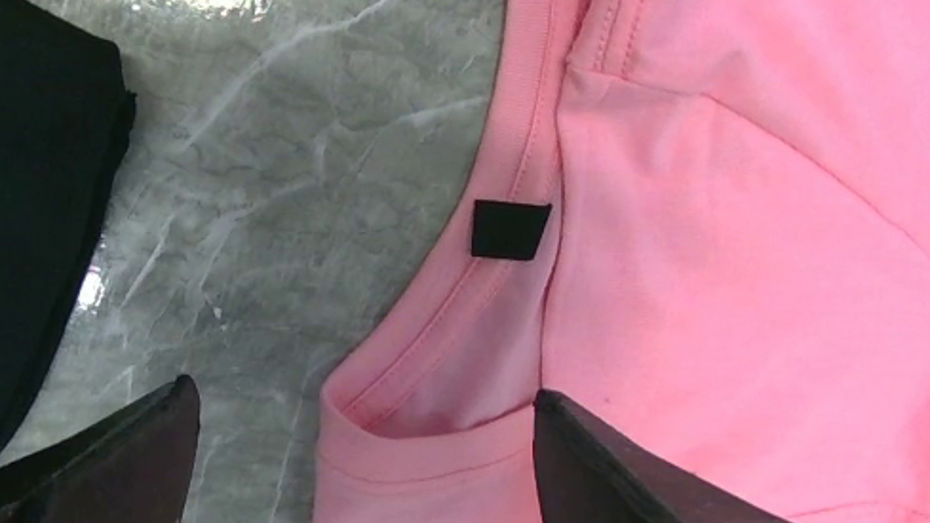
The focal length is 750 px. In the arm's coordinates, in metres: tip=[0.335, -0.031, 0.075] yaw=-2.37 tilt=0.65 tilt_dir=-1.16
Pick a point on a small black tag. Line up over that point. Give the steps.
Small black tag: at (506, 229)
Where the gripper would land: (313, 316)
Offset right in the image: about 0.052 m
Offset up in the image: about 0.025 m
Image right, in the arm's axes = (cos(yaw), sin(yaw)) = (cos(-2.37), sin(-2.37)) = (-0.717, -0.697)
Image up, in the arm's axes = (-sin(yaw), cos(yaw)) = (0.697, -0.717)
Move = offset right * image right + offset up * image up = 0.052 * (-0.717, -0.697) + 0.025 * (0.697, -0.717) = (-0.020, -0.054) m
Goal = tip + move = (0.335, -0.031) + (-0.020, -0.054) = (0.315, -0.085) m
Distance to move = sqrt((-0.020)^2 + (-0.054)^2) = 0.058 m
Lined up to begin with (within 0.02 m)? 0.058 >= 0.02, so no
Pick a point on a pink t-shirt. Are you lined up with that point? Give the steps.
Pink t-shirt: at (748, 101)
Where the gripper would land: (313, 316)
Offset right in the image: about 0.124 m
Offset up in the image: about 0.060 m
Image right, in the arm's axes = (cos(yaw), sin(yaw)) = (cos(-2.37), sin(-2.37)) = (-0.717, -0.697)
Image up, in the arm's axes = (-sin(yaw), cos(yaw)) = (0.697, -0.717)
Move = offset right * image right + offset up * image up = 0.124 * (-0.717, -0.697) + 0.060 * (0.697, -0.717) = (-0.047, -0.129) m
Goal = tip + move = (0.335, -0.031) + (-0.047, -0.129) = (0.288, -0.160) m
Distance to move = sqrt((-0.047)^2 + (-0.129)^2) = 0.137 m
Lined up (within 0.02 m)? 0.137 >= 0.02, so no
